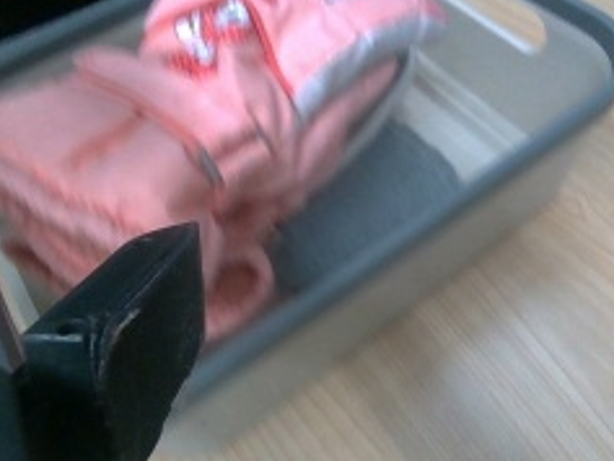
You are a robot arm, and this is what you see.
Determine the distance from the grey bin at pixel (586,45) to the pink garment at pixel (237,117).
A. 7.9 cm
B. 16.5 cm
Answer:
B
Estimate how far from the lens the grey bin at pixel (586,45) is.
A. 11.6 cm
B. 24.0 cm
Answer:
B
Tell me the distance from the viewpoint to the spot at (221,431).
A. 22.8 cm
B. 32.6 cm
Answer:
A
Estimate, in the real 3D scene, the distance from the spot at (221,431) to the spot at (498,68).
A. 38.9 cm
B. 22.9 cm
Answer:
B
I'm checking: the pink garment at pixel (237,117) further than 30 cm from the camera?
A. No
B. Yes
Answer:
A
